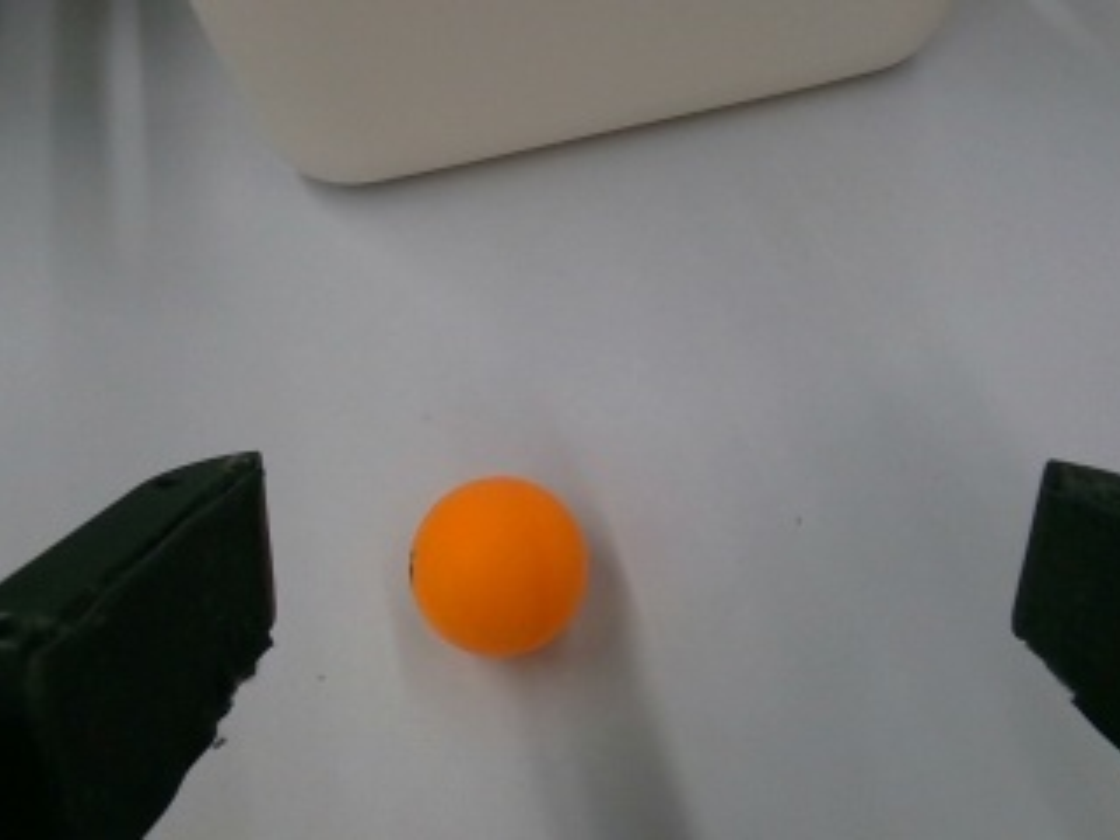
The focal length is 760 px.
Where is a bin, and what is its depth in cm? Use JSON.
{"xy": [558, 71], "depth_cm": 22.5}
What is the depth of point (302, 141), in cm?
22.8
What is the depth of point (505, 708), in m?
0.179
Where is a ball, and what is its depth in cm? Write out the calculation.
Pixel: (498, 561)
Endpoints: (500, 477), (500, 656)
Size in the image = 656 - 477 = 179 px
Real size ≈ 3.9 cm
Distance from the camera = focal length * real size / size in the image = 760 * 3.9 / 179 = 16.6 cm
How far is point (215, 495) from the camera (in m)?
0.069
